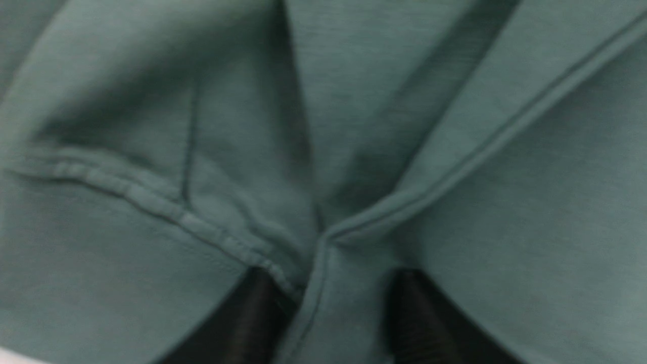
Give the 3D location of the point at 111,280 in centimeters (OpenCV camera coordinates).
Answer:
(-5.8, 2.5, 12.5)

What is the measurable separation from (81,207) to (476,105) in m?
0.10

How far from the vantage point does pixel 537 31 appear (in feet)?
0.34

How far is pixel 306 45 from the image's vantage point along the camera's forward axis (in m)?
0.10

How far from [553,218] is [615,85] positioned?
3.5cm

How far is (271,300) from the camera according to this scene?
0.347 ft

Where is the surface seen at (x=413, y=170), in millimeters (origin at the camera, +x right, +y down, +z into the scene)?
(21, -4, 111)

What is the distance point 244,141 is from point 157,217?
30 mm

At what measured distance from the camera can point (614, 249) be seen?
11.8 cm

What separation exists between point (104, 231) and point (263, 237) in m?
0.04

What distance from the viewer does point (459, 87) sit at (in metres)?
0.11

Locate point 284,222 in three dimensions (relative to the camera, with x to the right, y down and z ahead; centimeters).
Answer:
(-1.1, 0.9, 12.0)

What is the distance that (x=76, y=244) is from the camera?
4.83 inches

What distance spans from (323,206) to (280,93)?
30 mm

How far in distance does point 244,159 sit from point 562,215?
0.08 metres

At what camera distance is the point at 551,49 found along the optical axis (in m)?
0.10

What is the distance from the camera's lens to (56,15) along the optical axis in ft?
0.35

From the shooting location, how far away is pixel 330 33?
0.10m
